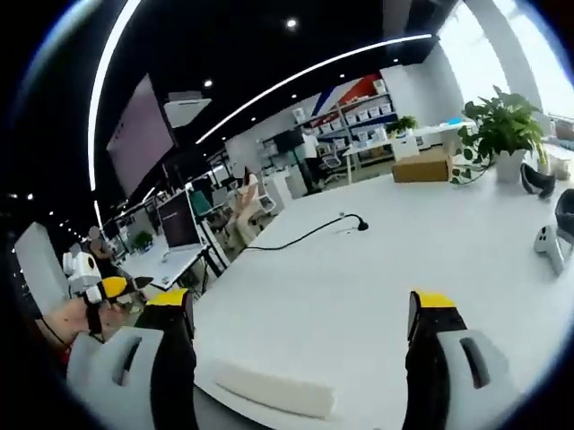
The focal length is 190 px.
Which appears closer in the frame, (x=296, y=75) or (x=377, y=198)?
(x=377, y=198)

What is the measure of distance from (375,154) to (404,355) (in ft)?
17.02

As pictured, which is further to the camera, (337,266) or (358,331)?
(337,266)

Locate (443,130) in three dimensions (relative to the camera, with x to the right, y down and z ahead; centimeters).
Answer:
(215.6, -117.0, 199.5)

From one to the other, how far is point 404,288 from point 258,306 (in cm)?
35.4

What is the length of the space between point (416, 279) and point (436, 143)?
4.69 meters

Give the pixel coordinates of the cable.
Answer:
(310, 233)

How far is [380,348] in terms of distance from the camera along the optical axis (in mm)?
221

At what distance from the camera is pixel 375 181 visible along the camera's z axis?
1.03 m

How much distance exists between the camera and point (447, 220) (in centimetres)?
42.6

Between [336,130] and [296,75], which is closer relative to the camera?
[296,75]

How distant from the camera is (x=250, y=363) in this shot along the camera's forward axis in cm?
27.6

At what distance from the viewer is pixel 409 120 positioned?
8.360 feet

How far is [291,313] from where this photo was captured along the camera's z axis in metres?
0.39

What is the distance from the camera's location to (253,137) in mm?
6313

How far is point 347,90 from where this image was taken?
472.5 cm

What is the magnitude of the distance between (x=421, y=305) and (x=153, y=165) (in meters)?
0.70

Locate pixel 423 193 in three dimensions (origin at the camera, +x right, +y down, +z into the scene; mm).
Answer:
(510, -67, 641)
